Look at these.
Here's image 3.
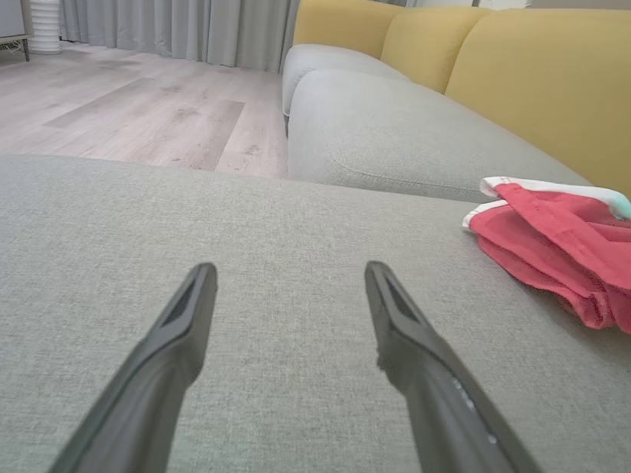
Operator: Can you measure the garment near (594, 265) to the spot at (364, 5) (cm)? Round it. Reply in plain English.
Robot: Best guess: 276cm.
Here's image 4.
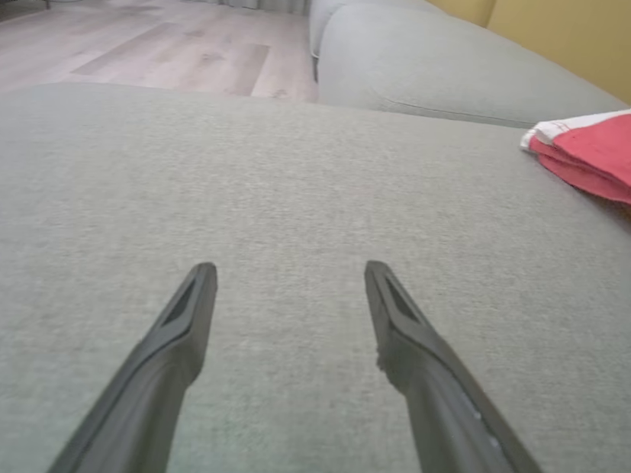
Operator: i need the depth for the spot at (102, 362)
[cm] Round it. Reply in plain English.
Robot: Roughly 13cm.
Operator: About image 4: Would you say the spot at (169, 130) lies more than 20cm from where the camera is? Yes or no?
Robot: yes
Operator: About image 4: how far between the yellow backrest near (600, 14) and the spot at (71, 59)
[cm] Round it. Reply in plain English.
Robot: Somewhere around 185cm.
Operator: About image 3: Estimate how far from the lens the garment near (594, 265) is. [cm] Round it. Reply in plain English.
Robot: I'd estimate 24cm.
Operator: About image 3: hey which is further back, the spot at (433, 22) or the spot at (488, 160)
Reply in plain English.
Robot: The spot at (433, 22), I'd say.
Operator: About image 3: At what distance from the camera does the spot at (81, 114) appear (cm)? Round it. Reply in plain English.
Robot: That's 159cm.
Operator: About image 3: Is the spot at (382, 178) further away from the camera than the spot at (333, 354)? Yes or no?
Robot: yes
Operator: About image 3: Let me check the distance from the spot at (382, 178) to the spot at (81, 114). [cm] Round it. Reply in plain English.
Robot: About 159cm.
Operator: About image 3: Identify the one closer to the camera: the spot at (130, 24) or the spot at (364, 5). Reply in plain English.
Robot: The spot at (364, 5) is in front.
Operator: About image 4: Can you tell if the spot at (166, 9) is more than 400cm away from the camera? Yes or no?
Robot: no
